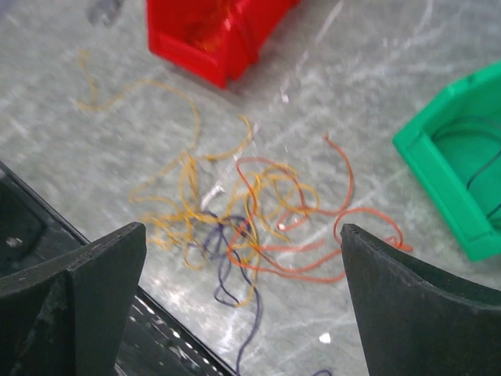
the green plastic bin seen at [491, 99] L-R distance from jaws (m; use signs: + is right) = +0.205
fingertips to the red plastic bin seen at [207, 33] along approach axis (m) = 0.337
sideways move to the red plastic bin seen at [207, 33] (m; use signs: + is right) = -0.054
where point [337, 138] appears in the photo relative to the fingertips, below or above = above
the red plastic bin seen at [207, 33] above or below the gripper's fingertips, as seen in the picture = above
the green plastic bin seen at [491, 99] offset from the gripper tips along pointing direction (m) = 0.157
